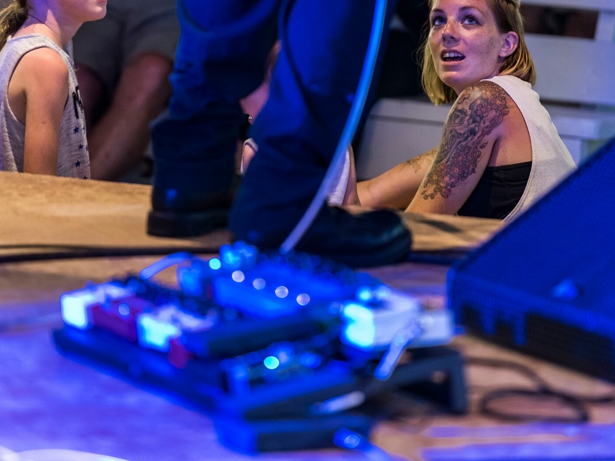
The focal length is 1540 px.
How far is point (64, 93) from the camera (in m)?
3.22
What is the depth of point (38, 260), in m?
2.36
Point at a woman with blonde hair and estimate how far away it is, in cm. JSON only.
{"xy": [480, 113], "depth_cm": 320.0}
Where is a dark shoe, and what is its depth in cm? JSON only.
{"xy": [347, 237], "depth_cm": 239.3}
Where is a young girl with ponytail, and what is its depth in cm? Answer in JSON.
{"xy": [31, 48], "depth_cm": 323.5}
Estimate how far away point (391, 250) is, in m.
2.43
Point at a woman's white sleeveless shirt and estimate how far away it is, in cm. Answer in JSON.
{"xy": [540, 142], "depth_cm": 320.0}
